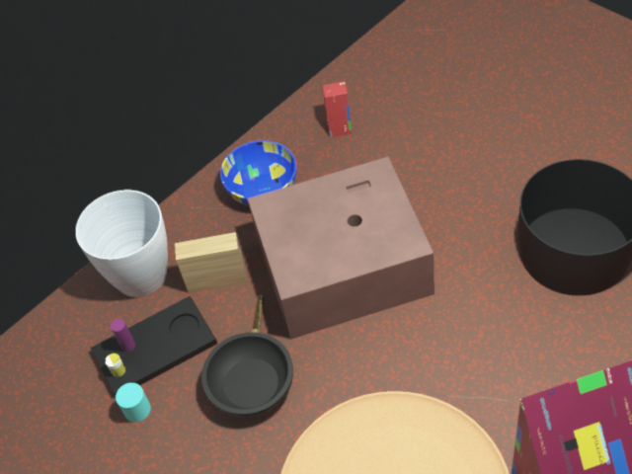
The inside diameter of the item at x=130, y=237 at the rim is 9.1 cm.
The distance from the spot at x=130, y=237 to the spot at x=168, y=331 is 13.3 cm.
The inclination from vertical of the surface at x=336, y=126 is 0°.
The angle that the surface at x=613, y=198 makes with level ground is 87°.
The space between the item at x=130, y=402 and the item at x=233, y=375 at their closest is 6.2 cm.
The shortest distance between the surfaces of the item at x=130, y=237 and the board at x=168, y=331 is 3.2 cm.
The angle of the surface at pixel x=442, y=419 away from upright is 69°.
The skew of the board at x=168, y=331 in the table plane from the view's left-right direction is 30°.
